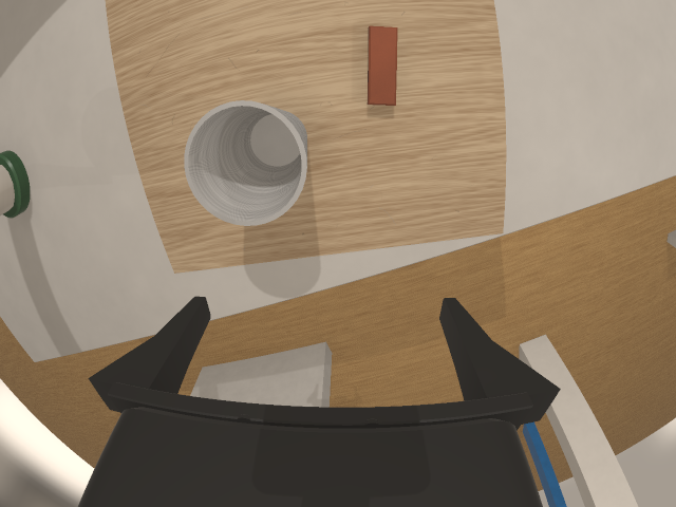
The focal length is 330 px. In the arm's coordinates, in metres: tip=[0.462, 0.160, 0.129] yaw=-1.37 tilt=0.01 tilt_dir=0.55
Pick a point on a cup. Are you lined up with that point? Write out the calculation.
Cup: pixel (246, 162)
Going straight down, the gripper lands at: (334, 191)
Error right in the picture ≈ -0.070 m
Error up in the picture ≈ 0.035 m
Picture right, in the arm's axes = (cos(yaw), sin(yaw)) = (cos(-1.37), sin(-1.37)) = (0.199, -0.980)
Picture up, in the arm's axes = (-sin(yaw), cos(yaw)) = (0.980, 0.199)
Move = error right × picture right + error up × picture up = -0.070 × (0.199, -0.980) + 0.035 × (0.980, 0.199) = (0.020, 0.076) m
Target = tip + move = (0.462, 0.160) + (0.020, 0.076) = (0.482, 0.236) m
Distance to move = √(0.020² + 0.076²) = 0.079 m
Lined up (within 0.02 m)? 0.079 ≥ 0.02, so no
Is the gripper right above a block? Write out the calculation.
Block: pixel (381, 66)
Going straight down, the gripper lands at: (334, 191)
Error right in the picture ≈ 0.040 m
Error up in the picture ≈ 0.109 m
Picture right, in the arm's axes = (cos(yaw), sin(yaw)) = (cos(-1.37), sin(-1.37)) = (0.199, -0.980)
Picture up, in the arm's axes = (-sin(yaw), cos(yaw)) = (0.980, 0.199)
Move = error right × picture right + error up × picture up = 0.040 × (0.199, -0.980) + 0.109 × (0.980, 0.199) = (0.115, -0.018) m
Target = tip + move = (0.462, 0.160) + (0.115, -0.018) = (0.577, 0.142) m
Distance to move = √(0.115² + (-0.018)²) = 0.116 m
Lined up (within 0.02 m)? 0.116 ≥ 0.02, so no
